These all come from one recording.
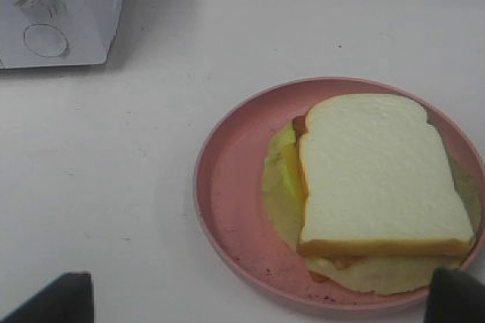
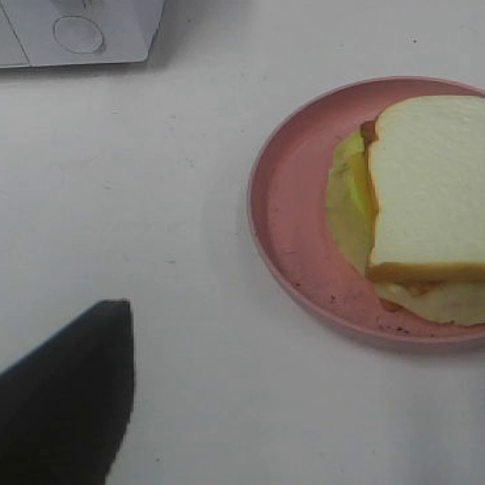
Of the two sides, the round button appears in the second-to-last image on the left.
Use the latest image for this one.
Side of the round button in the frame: left.
